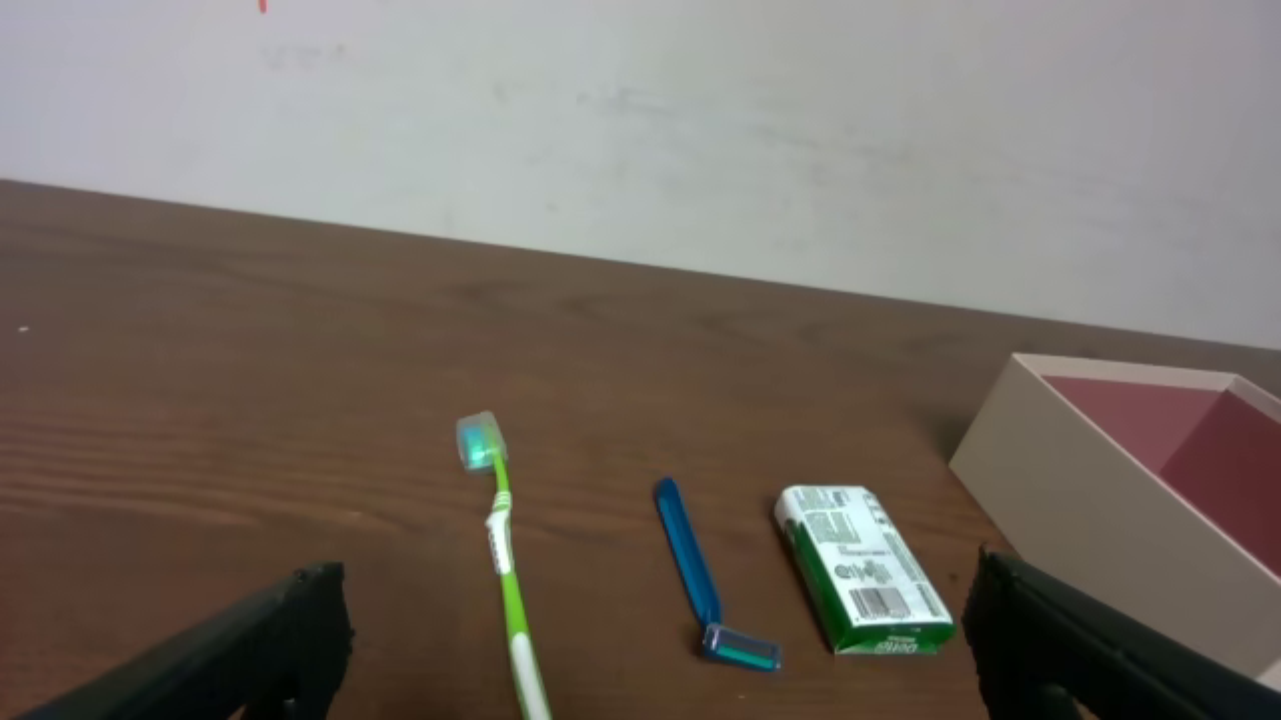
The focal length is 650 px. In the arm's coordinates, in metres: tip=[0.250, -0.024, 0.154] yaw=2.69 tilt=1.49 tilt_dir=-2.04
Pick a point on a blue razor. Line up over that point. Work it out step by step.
Blue razor: at (731, 649)
Where the gripper would land: below the image
Offset right in the image ≈ 0.072 m
Offset up in the image ≈ 0.108 m
Image right, in the arm's axes = (cos(yaw), sin(yaw)) = (cos(2.69), sin(2.69)) = (-0.900, 0.436)
Image up, in the arm's axes = (-sin(yaw), cos(yaw)) = (-0.436, -0.900)
Move = offset right × image right + offset up × image up = 0.072 × (-0.900, 0.436) + 0.108 × (-0.436, -0.900) = (-0.112, -0.066) m
New position = tip + move = (0.250, -0.024) + (-0.112, -0.066) = (0.138, -0.090) m
Length of the move = √((-0.112)² + (-0.066)²) = 0.130 m
Lined up before the move (within 0.02 m)? 0.130 ≥ 0.02, so no
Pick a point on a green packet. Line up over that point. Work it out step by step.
Green packet: at (877, 603)
Where the gripper would land: below the image
Offset right in the image ≈ 0.136 m
Offset up in the image ≈ 0.129 m
Image right, in the arm's axes = (cos(yaw), sin(yaw)) = (cos(2.69), sin(2.69)) = (-0.900, 0.436)
Image up, in the arm's axes = (-sin(yaw), cos(yaw)) = (-0.436, -0.900)
Move = offset right × image right + offset up × image up = 0.136 × (-0.900, 0.436) + 0.129 × (-0.436, -0.900) = (-0.179, -0.057) m
New position = tip + move = (0.250, -0.024) + (-0.179, -0.057) = (0.071, -0.081) m
Length of the move = √((-0.179)² + (-0.057)²) = 0.188 m
Lined up before the move (within 0.02 m)? 0.188 ≥ 0.02, so no
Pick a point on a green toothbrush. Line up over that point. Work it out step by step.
Green toothbrush: at (483, 449)
Where the gripper would land: below the image
Offset right in the image ≈ -0.054 m
Offset up in the image ≈ 0.208 m
Image right, in the arm's axes = (cos(yaw), sin(yaw)) = (cos(2.69), sin(2.69)) = (-0.900, 0.436)
Image up, in the arm's axes = (-sin(yaw), cos(yaw)) = (-0.436, -0.900)
Move = offset right × image right + offset up × image up = -0.054 × (-0.900, 0.436) + 0.208 × (-0.436, -0.900) = (-0.042, -0.211) m
New position = tip + move = (0.250, -0.024) + (-0.042, -0.211) = (0.208, -0.235) m
Length of the move = √((-0.042)² + (-0.211)²) = 0.215 m
Lined up before the move (within 0.02 m)? 0.215 ≥ 0.02, so no
